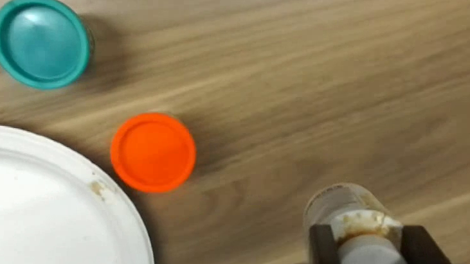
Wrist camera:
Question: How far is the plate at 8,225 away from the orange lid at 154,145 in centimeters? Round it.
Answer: 14 cm

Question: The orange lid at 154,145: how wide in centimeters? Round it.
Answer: 5 cm

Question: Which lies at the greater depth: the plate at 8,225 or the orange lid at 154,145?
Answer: The plate

